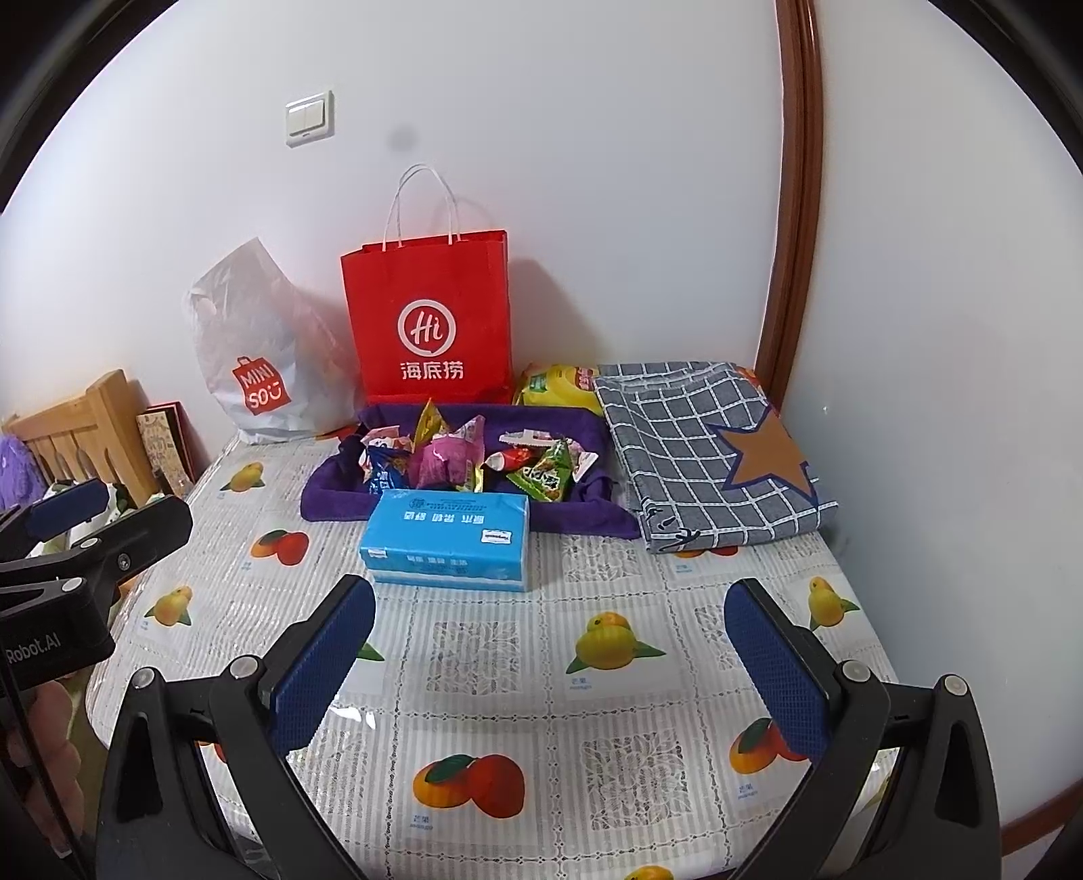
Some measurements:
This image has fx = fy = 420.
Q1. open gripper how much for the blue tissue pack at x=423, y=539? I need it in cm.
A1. 9.3 cm

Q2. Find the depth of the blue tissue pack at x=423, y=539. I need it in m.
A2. 0.361 m

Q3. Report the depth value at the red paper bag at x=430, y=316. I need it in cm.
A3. 52.5 cm

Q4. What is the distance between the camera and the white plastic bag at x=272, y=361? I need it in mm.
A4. 488 mm

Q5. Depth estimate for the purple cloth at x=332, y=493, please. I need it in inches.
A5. 17.2 in

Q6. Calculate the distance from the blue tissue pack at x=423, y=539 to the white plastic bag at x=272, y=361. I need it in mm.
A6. 376 mm

